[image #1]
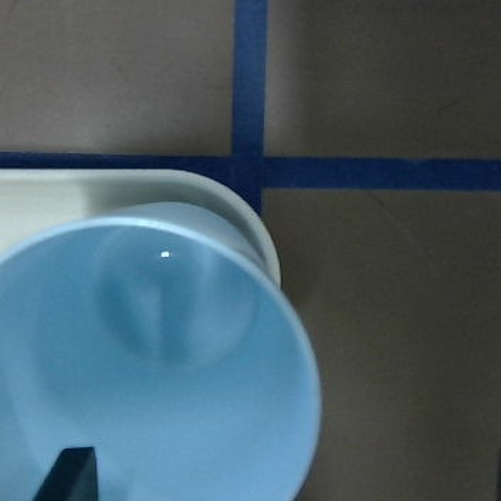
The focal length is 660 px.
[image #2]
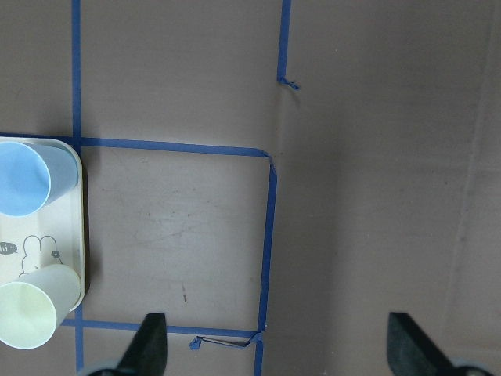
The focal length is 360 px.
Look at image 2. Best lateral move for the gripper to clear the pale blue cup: right.
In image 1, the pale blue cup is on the left.
